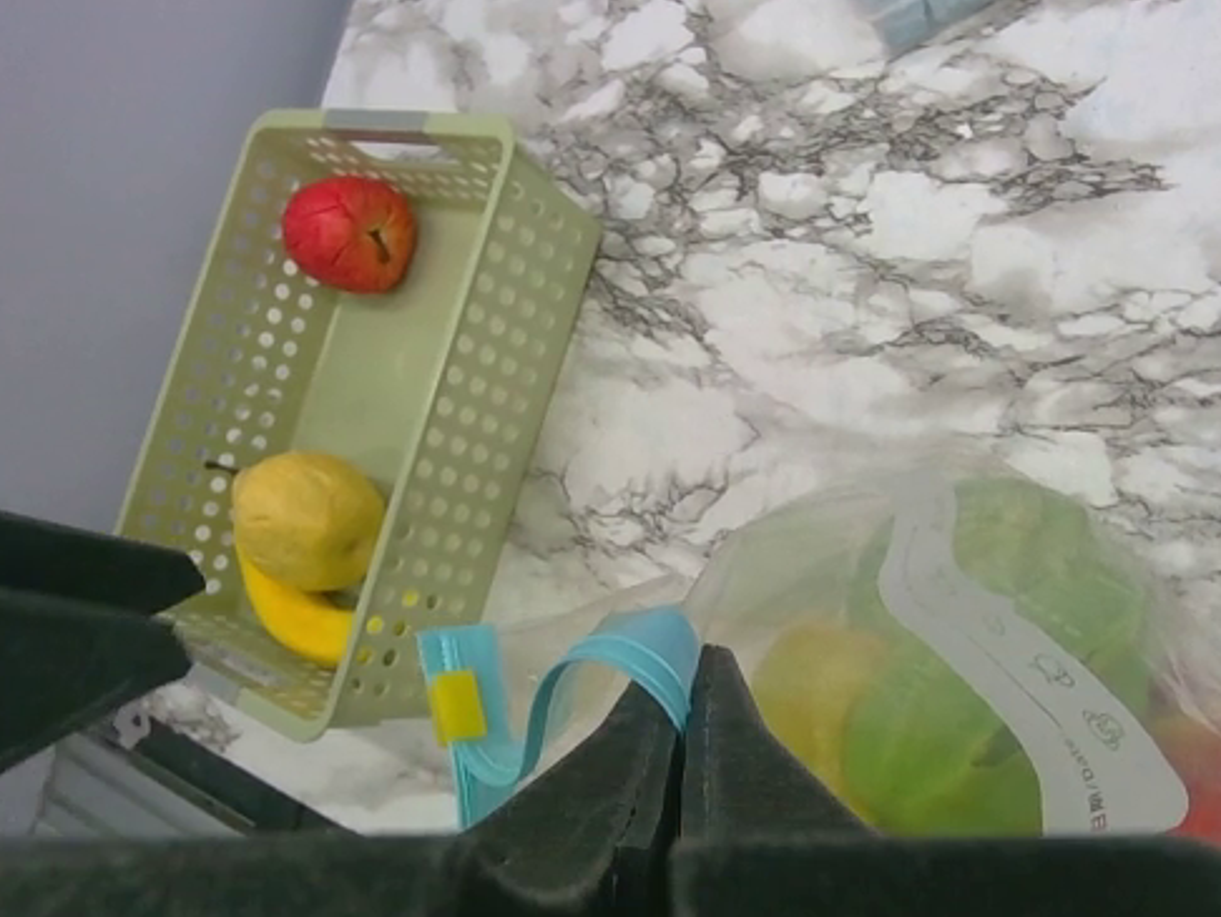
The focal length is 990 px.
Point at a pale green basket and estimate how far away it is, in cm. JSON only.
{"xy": [252, 390], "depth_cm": 57.0}
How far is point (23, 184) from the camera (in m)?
0.58
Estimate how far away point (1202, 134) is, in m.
0.38
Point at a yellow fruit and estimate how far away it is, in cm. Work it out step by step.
Pixel: (307, 511)
Opposite edges: (307, 453), (307, 589)
Size in pixels = 589 − 453 = 136 px
Physical size ≈ 7.0 cm
Depth = focal length × physical size ÷ size in pixels = 990 × 7.0 ÷ 136 = 51.0 cm
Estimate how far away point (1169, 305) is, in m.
0.37
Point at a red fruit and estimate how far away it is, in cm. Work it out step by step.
Pixel: (345, 222)
Opposite edges: (285, 210), (413, 253)
Size in pixels = √((413 − 285)² + (253 − 210)²) = 135 px
Physical size ≈ 7.1 cm
Depth = focal length × physical size ÷ size in pixels = 990 × 7.1 ÷ 135 = 52.1 cm
